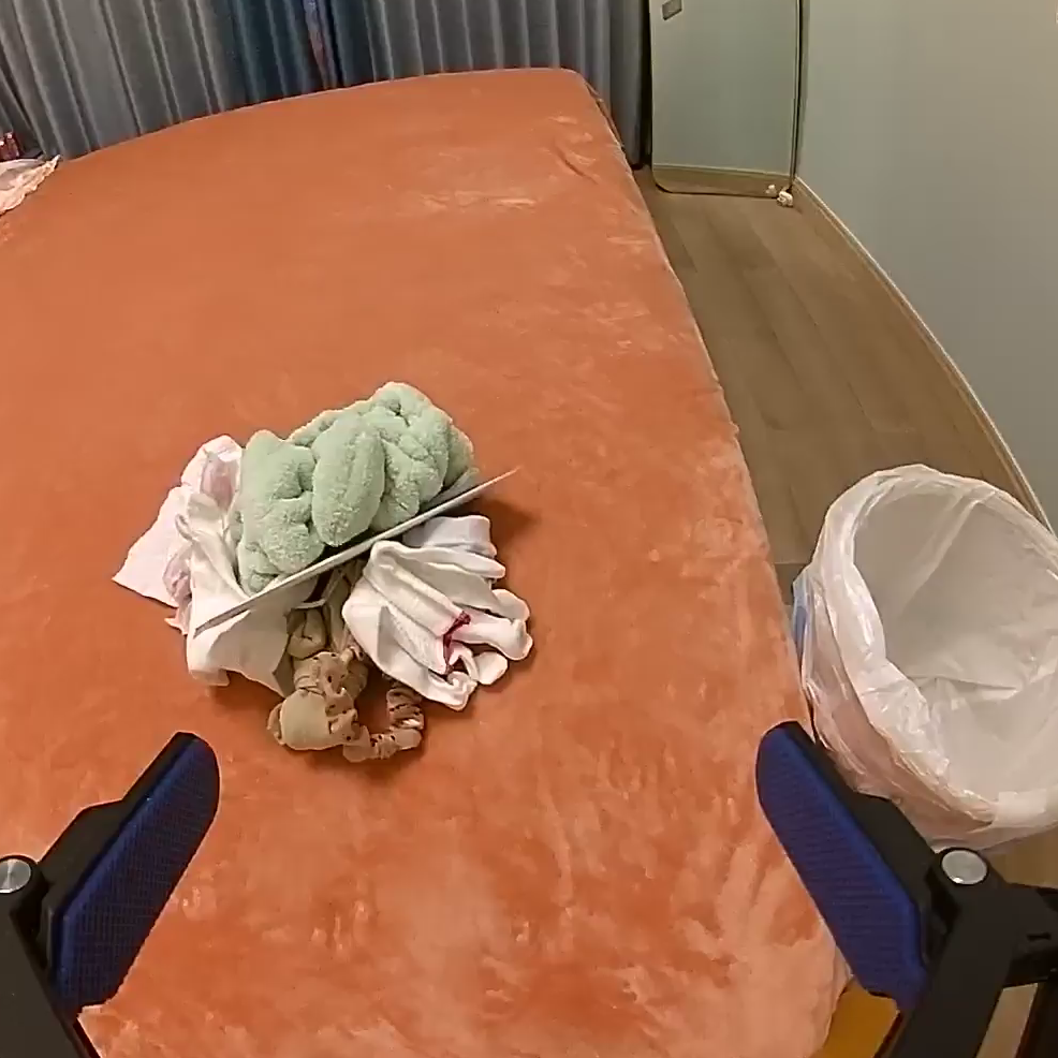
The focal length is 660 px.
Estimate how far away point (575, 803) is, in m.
0.321
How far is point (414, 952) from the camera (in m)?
0.279
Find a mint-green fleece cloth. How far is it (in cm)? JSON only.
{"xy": [363, 468], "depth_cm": 34.9}
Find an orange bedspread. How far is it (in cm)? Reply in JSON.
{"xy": [542, 938], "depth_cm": 27.9}
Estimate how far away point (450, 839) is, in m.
0.315
